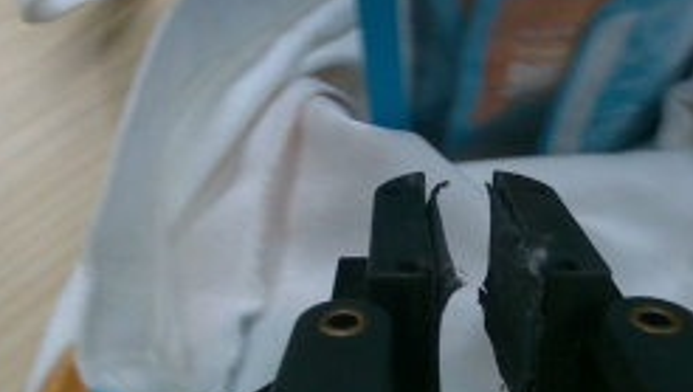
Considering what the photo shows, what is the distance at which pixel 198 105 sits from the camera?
20.8 centimetres

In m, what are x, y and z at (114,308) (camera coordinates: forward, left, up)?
(0.175, 0.063, -0.031)

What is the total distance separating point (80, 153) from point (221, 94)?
0.064 meters

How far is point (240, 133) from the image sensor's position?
0.199 metres

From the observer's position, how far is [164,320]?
17.6cm

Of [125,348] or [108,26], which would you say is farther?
[108,26]

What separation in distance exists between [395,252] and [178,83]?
5.68 inches

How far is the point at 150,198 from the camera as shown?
0.193 meters

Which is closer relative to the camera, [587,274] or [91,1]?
[587,274]

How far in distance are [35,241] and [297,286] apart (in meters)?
0.100

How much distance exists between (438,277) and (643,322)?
2.7 centimetres

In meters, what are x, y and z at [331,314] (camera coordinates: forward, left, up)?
(0.074, 0.002, -0.014)

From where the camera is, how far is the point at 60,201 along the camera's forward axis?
22.4 centimetres

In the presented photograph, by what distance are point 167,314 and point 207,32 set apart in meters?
0.094

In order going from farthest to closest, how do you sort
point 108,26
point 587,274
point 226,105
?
point 108,26 → point 226,105 → point 587,274

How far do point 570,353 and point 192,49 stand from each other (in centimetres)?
17.0

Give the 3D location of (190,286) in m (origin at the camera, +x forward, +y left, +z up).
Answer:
(0.179, 0.044, -0.025)

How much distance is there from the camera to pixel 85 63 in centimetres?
26.6

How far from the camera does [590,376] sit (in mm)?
75

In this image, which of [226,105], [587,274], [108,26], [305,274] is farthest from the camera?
[108,26]

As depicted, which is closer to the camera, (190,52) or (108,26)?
(190,52)

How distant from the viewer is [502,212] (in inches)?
3.68

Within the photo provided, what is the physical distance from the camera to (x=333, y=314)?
0.244ft
